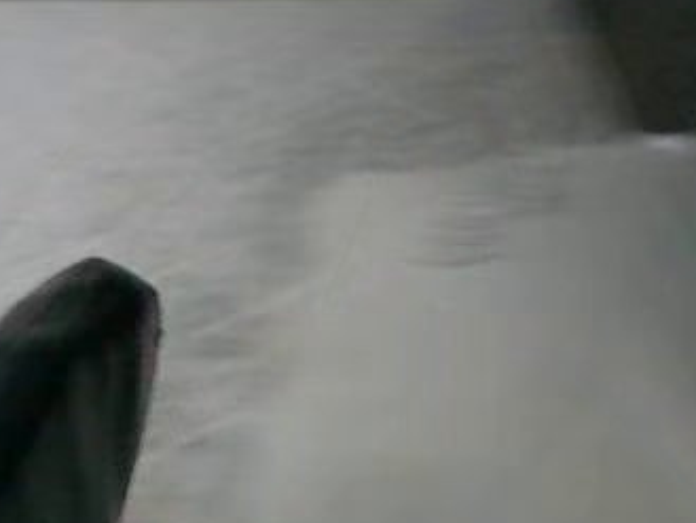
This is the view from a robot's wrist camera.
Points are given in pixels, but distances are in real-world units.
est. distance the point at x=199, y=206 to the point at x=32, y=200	165 mm
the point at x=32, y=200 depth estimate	852 mm
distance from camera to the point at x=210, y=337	684 mm
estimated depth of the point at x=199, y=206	840 mm
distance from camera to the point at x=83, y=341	80 mm
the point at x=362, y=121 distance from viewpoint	979 mm
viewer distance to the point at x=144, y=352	98 mm
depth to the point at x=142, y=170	895 mm
